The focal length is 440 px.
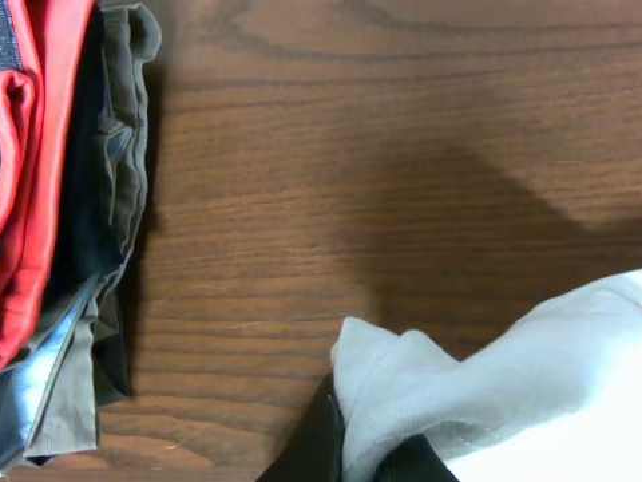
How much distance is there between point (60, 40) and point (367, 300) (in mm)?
184

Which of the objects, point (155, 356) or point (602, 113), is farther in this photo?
point (155, 356)

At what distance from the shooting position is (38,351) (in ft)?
0.674

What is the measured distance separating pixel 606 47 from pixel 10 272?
30.2 centimetres

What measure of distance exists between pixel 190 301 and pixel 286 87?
13.4cm

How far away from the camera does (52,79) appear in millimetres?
200

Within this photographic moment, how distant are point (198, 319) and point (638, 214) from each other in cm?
23.0

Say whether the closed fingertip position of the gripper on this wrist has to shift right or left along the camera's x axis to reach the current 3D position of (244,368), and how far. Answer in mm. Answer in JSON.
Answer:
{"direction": "left", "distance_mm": 47}

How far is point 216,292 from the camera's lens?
0.244 meters

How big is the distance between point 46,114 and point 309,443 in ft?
0.646

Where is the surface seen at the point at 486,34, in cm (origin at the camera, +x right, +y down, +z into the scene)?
(9.0, -11.3, 23.0)

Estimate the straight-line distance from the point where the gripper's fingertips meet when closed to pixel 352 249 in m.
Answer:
0.136

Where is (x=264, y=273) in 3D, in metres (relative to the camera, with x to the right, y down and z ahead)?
(-0.030, 0.018, 0.238)

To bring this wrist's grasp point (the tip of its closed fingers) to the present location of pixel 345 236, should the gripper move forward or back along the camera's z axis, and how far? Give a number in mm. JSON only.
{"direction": "forward", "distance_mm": 135}

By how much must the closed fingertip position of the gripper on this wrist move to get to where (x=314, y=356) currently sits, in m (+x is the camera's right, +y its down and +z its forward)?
(-0.010, 0.025, 0.127)

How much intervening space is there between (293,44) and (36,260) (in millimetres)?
176

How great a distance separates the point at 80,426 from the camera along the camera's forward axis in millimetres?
212

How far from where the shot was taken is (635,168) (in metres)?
0.197

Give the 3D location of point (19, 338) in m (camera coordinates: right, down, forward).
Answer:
(-0.120, 0.039, 0.182)

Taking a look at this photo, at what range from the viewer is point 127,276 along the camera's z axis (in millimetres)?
260

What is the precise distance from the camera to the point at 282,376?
0.738 ft

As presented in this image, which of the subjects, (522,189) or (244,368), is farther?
(244,368)

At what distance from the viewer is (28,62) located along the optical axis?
199mm

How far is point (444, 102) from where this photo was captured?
0.229 m
